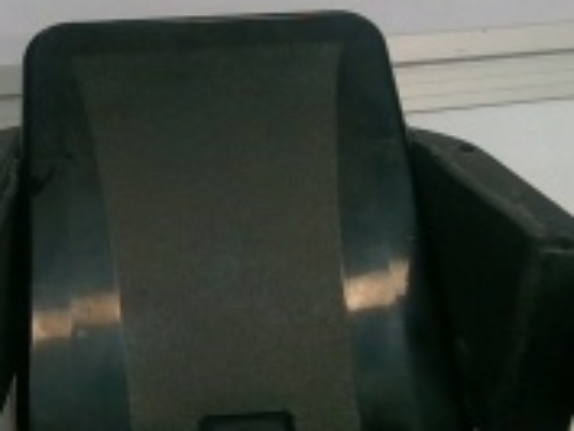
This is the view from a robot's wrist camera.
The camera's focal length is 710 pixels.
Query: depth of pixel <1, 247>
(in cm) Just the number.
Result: 7.6
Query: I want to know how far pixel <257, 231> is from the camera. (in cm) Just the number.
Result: 8.6
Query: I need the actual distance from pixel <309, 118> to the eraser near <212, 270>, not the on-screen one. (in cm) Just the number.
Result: 2.5
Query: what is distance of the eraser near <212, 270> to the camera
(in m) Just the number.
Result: 0.083
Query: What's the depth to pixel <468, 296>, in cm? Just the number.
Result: 8.5
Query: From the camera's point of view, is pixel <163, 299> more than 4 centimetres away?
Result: Yes.
